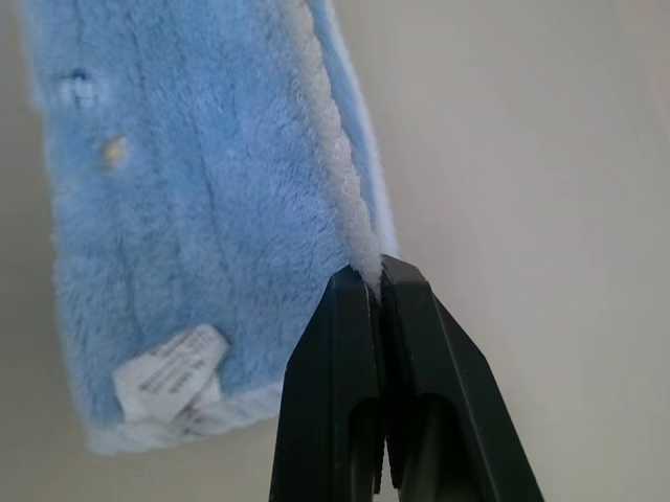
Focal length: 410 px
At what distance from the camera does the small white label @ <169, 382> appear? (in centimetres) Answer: About 11.0 cm.
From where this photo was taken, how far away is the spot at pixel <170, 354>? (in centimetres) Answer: Close to 11.2 cm.
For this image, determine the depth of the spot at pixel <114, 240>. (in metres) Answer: Depth: 0.117 m.
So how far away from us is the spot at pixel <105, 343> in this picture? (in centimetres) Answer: 11.0 cm from the camera.
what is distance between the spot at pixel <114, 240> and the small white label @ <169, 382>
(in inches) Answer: Somewhere around 1.7 in.
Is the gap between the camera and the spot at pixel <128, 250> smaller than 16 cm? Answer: Yes
